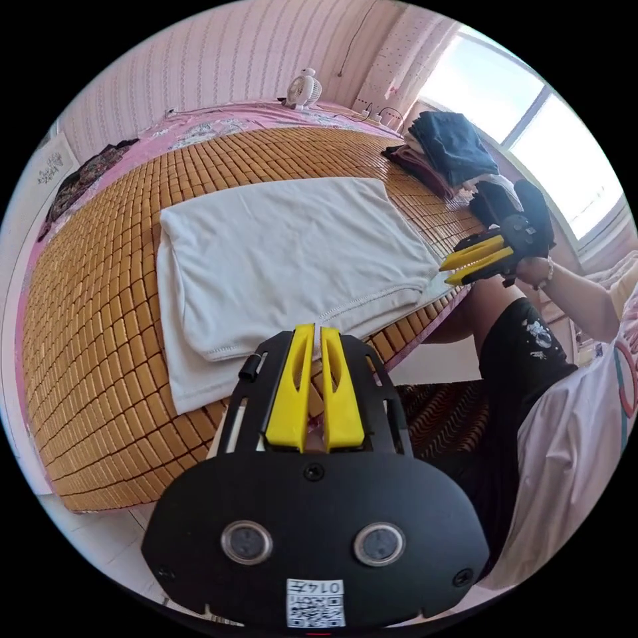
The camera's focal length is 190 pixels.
What distance is there between the spot at pixel x=390, y=210 and the spot at pixel x=362, y=262, in millimetres? Format: JSON
Answer: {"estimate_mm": 186}
Less than 400 millimetres from the camera: is that where the spot at pixel x=207, y=263 is? Format: JSON
Answer: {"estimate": true}
Find the depth of the spot at pixel x=311, y=268. [millimetres] Format: JSON
Answer: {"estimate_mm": 246}
Work out how far the spot at pixel x=362, y=262 is from the camera's viewpoint. [millimetres] Format: JSON
Answer: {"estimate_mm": 269}
Is the spot at pixel x=218, y=377 in excess of 140 millimetres from the lens? Format: JSON
Answer: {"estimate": true}
So which is further, the spot at pixel x=402, y=344 or the spot at pixel x=390, y=210? Format: JSON
Answer: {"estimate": "spot at pixel x=390, y=210"}
